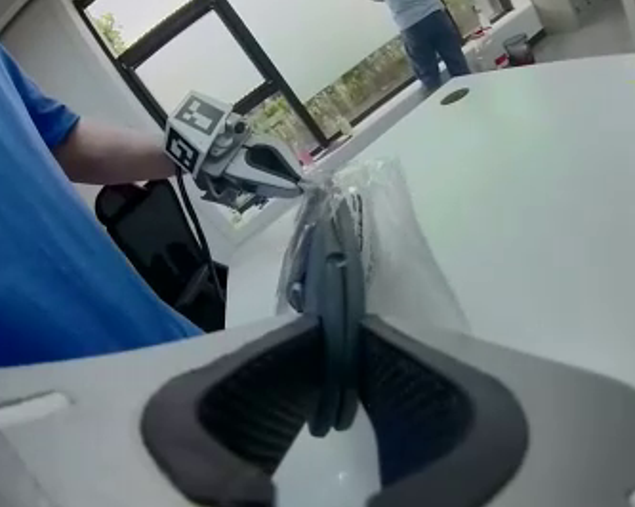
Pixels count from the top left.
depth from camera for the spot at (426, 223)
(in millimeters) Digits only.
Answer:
290
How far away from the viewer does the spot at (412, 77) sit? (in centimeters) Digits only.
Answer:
212.1
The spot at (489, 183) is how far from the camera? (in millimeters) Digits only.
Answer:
262
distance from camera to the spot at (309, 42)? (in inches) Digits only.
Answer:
73.0
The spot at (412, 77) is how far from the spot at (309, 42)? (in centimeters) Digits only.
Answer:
97.7
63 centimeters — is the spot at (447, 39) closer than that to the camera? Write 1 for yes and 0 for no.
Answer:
0
